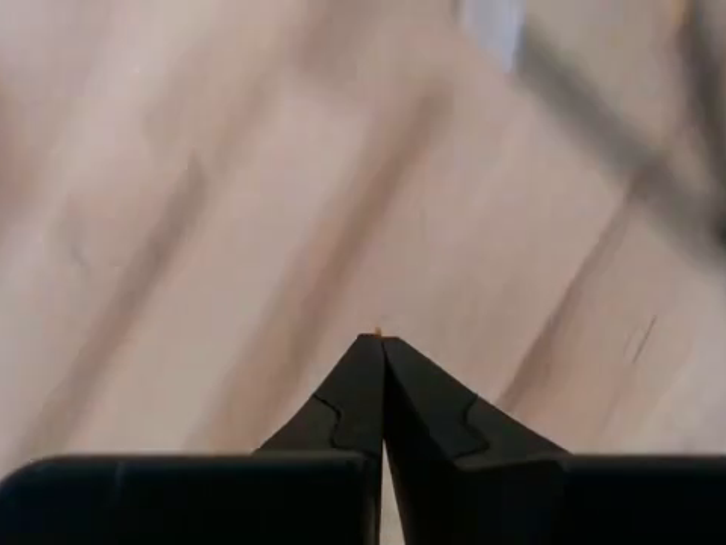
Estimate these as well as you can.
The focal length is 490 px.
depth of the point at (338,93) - 18.9 cm
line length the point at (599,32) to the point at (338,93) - 9.8 cm
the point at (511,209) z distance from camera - 18.2 cm
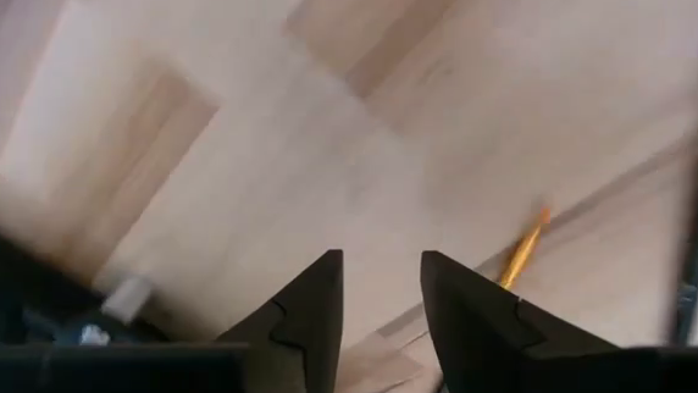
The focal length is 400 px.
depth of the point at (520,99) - 10.0 cm
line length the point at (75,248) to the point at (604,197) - 17.6 cm
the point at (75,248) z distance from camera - 14.3 cm
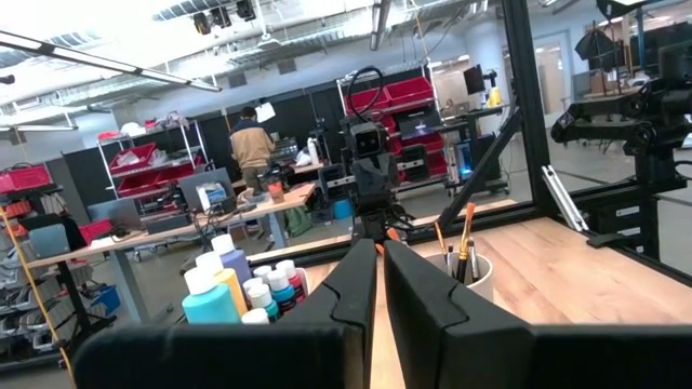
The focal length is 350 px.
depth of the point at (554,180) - 70.1 cm
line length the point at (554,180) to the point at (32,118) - 599.4 cm
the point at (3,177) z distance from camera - 228.2 cm
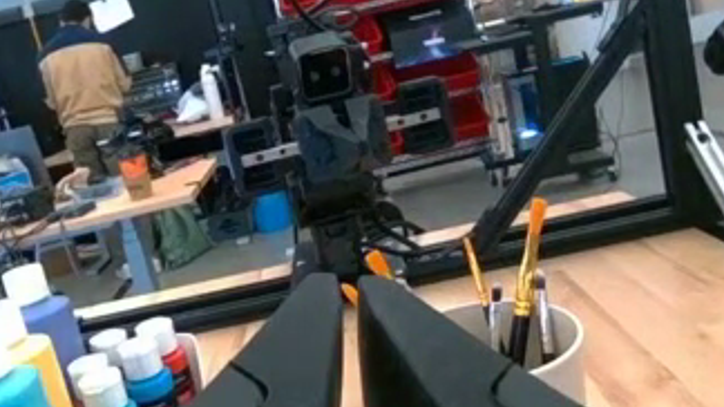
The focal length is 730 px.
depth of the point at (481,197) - 404.6 cm
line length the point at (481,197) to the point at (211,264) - 150.9 cm
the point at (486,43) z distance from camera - 430.0 cm
